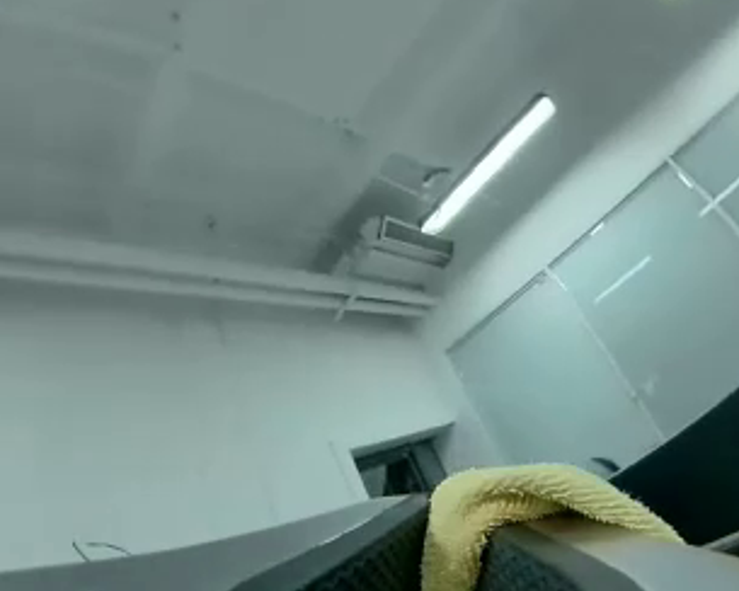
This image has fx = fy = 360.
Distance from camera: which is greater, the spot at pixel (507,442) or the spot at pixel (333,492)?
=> the spot at pixel (507,442)
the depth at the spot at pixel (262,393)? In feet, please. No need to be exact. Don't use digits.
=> eight feet
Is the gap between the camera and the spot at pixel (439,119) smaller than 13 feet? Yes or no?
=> yes
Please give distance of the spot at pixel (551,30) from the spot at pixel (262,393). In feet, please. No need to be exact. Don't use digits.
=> eleven feet
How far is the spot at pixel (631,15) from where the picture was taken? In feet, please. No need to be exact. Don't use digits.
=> seven feet
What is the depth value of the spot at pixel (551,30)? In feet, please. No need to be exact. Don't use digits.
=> seven feet
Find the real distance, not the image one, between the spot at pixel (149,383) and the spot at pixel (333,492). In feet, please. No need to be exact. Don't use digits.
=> four feet
